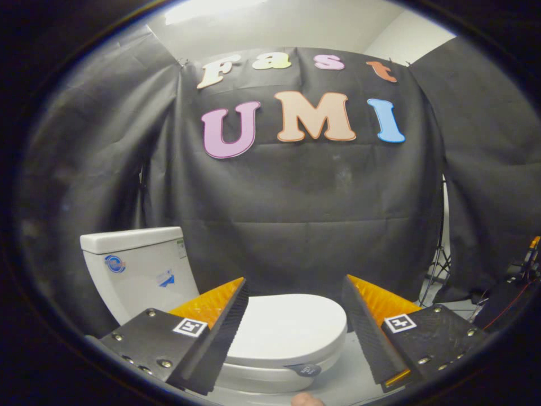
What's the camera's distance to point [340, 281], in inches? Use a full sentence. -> From the viewpoint of this photo, point [340, 281] is 27.3 in away.
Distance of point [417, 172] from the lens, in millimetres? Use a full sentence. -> Looking through the camera, point [417, 172] is about 677 mm away.
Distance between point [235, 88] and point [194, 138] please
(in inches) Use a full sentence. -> The Euclidean distance from point [235, 88] to point [194, 138] measures 16.0 in.
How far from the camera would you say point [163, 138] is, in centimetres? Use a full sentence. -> Along the camera's viewing axis, point [163, 138] is 85.3 cm out.
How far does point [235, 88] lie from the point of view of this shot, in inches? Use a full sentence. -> The distance between the lens and point [235, 88] is 33.9 in.
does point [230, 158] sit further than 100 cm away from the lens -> nope
